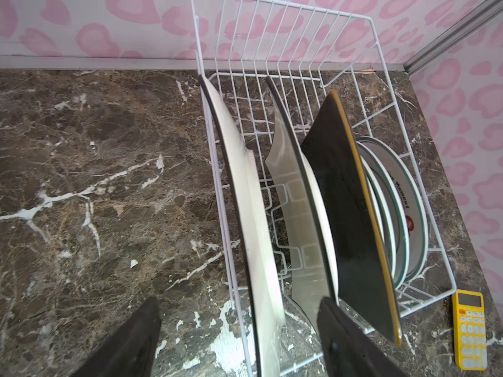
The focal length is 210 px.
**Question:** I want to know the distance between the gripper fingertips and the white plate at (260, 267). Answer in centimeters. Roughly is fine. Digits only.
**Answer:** 3

